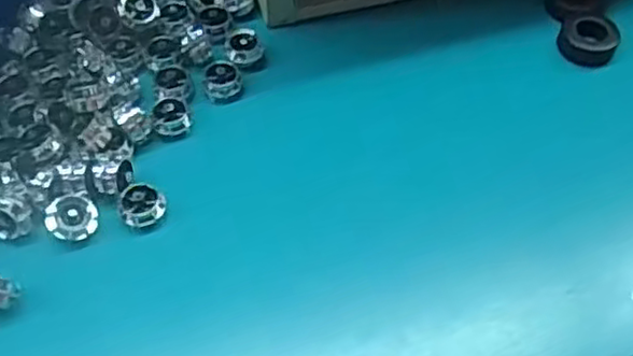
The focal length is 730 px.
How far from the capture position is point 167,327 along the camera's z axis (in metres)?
0.37

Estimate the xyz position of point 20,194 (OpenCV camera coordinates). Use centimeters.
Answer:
(-15.9, 0.9, 39.5)

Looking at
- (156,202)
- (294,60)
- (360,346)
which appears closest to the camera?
(360,346)

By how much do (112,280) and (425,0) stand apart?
30.5 centimetres

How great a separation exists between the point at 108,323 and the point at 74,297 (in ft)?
0.08

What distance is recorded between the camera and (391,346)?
365 mm

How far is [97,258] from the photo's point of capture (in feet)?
1.29

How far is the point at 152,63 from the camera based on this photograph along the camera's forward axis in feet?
1.56

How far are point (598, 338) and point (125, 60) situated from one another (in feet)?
1.06

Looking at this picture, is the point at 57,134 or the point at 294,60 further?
the point at 294,60

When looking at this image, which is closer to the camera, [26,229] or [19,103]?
[26,229]

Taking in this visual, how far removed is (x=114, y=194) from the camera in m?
0.40

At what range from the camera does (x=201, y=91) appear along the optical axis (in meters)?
0.47

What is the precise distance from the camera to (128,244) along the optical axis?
40.1 cm

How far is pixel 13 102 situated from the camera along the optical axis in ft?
1.46

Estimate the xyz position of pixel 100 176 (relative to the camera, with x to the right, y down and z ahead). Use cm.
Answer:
(-11.9, -0.1, 40.3)

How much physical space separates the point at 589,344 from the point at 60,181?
0.957 feet

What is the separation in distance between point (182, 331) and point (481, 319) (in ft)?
0.50

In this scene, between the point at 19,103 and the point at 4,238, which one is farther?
the point at 19,103

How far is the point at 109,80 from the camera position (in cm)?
44.5

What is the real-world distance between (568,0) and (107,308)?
1.272ft

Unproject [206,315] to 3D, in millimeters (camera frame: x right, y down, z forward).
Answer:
(-57, 71, 378)

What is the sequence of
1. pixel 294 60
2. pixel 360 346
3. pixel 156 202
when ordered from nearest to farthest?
pixel 360 346 → pixel 156 202 → pixel 294 60
